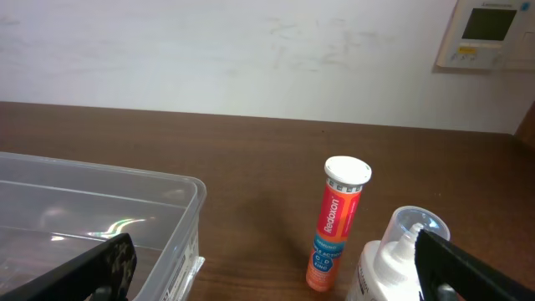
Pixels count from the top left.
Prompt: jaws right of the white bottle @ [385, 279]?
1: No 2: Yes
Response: 1: No

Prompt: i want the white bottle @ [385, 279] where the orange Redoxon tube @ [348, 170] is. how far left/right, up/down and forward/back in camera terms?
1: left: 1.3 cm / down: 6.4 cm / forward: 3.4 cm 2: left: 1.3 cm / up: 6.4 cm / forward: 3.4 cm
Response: 2: left: 1.3 cm / up: 6.4 cm / forward: 3.4 cm

